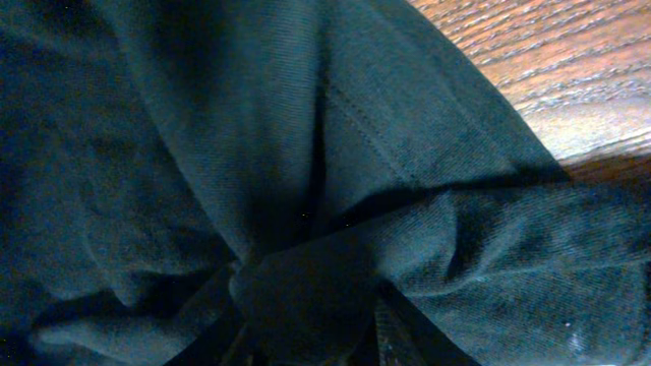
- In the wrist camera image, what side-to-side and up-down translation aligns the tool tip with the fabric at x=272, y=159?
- Left: 0.014 m; up: 0.038 m
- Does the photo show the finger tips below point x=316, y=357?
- No
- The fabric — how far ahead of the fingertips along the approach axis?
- 0.016 m
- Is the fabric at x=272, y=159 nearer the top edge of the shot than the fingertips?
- Yes
